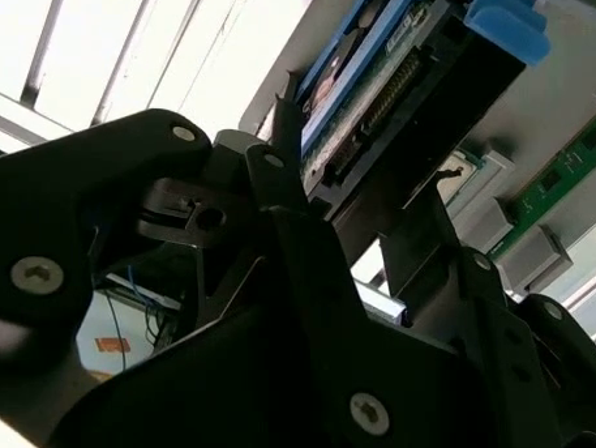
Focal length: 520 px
between the spot at pixel (7, 399) and the spot at pixel (47, 115) which is further from camera
Answer in JSON.
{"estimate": "spot at pixel (47, 115)"}
Please tell me the depth of the spot at pixel (471, 310) as seen from the camera. Report lengths in millimetres. Answer in JSON.
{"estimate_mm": 97}
The spot at pixel (365, 154) or the spot at pixel (55, 118), farther from camera? Answer in JSON.
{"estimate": "spot at pixel (55, 118)"}
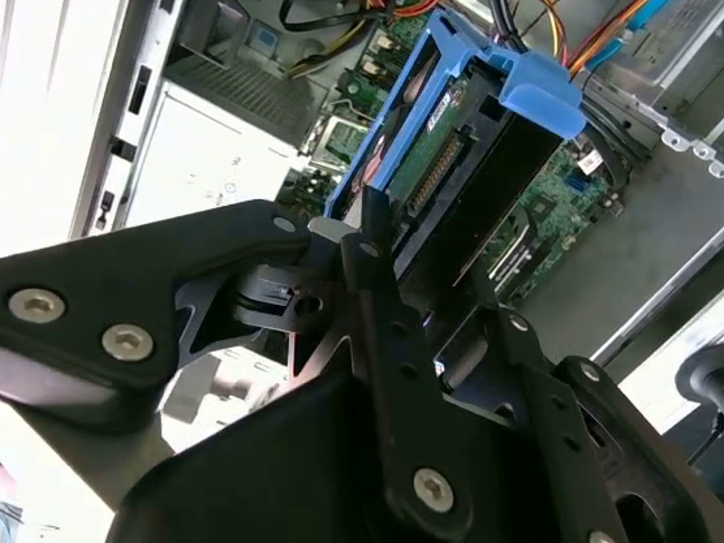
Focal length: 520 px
between the spot at pixel (465, 100) and the spot at pixel (98, 60) which is further from camera
Answer in JSON.
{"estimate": "spot at pixel (98, 60)"}
Please tell me the depth of the spot at pixel (51, 285) as seen from the camera. Report lengths in millimetres. Answer in JSON.
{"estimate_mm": 72}
The spot at pixel (262, 7) or the spot at pixel (258, 154), farther from camera? Answer in JSON.
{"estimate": "spot at pixel (262, 7)"}
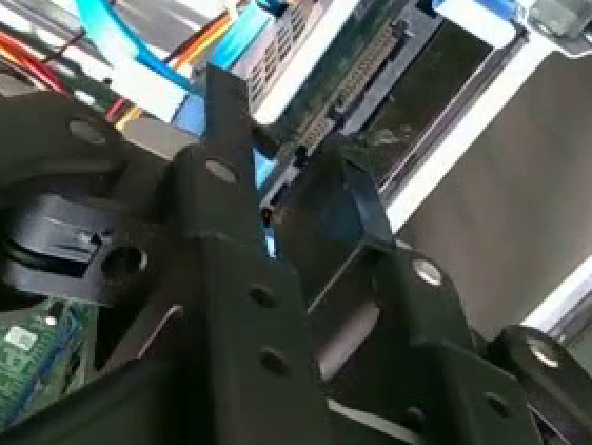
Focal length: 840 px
between the spot at pixel (426, 387) and the spot at pixel (565, 119) which is further from camera
Answer in JSON.
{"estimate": "spot at pixel (565, 119)"}
Please tell me the depth of the spot at pixel (121, 222) as seen from the camera. Report lengths in millimetres. Answer in JSON.
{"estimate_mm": 109}
The spot at pixel (527, 195) or the spot at pixel (211, 239), farther from camera? Answer in JSON.
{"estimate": "spot at pixel (527, 195)"}
